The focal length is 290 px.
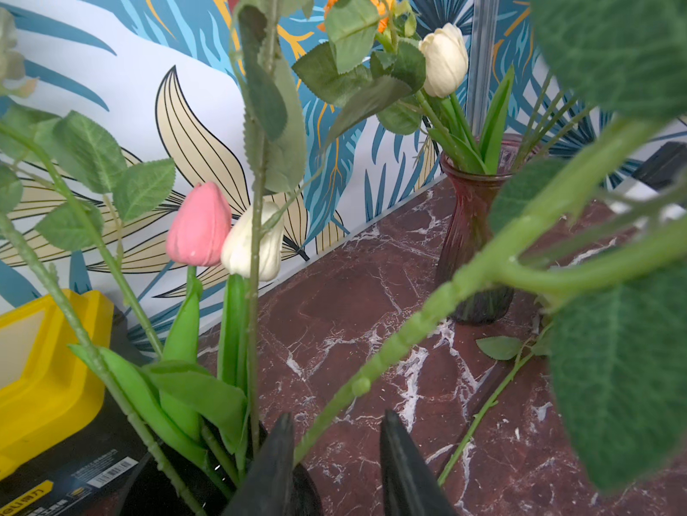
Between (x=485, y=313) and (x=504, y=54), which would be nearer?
(x=485, y=313)

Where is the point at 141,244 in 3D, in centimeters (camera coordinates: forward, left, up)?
(41.3, 29.6, 1.8)

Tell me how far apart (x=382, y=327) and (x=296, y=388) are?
14.7cm

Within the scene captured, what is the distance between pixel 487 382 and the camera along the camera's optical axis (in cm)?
35.3

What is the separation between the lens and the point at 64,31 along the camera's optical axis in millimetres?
294

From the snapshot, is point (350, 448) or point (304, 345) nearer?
point (350, 448)

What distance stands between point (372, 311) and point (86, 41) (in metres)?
0.469

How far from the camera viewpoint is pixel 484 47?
0.650 meters

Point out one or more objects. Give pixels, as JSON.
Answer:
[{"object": "thick green stem", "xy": [416, 324]}]

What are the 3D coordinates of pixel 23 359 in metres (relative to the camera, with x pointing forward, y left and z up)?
(0.258, 0.295, -0.087)

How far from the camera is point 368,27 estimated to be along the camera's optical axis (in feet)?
0.572

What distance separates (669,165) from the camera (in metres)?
0.177

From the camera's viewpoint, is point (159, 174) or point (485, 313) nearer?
point (159, 174)

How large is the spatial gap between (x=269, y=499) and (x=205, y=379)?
7.7 centimetres

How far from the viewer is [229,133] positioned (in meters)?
0.431

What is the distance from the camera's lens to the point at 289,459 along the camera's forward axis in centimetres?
8.1

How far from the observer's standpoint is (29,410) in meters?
0.231

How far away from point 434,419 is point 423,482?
308mm
